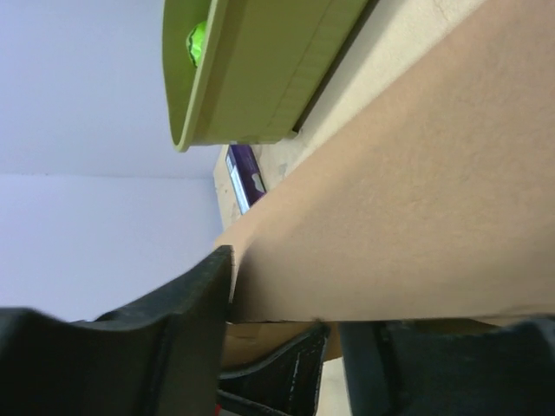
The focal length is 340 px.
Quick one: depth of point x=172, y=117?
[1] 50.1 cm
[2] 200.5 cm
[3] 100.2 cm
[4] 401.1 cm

[1]

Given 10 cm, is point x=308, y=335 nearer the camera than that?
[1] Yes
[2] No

[2]

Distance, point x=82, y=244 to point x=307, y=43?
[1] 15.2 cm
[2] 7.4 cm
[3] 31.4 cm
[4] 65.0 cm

[4]

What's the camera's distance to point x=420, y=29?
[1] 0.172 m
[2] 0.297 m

[2]

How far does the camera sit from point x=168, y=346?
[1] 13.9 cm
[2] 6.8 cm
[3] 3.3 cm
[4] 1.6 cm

[2]

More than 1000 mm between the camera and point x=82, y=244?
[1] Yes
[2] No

[2]

